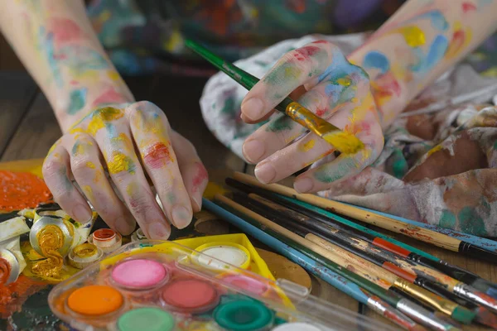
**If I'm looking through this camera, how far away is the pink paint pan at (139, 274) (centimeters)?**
55.5 centimeters

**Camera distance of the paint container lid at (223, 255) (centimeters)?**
59.5 centimeters

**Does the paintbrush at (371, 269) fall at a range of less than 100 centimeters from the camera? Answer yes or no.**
yes

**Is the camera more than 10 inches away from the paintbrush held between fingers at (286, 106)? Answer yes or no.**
yes

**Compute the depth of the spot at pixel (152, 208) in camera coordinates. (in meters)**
0.622 meters

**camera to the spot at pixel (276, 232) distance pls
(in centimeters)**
62.8 centimeters

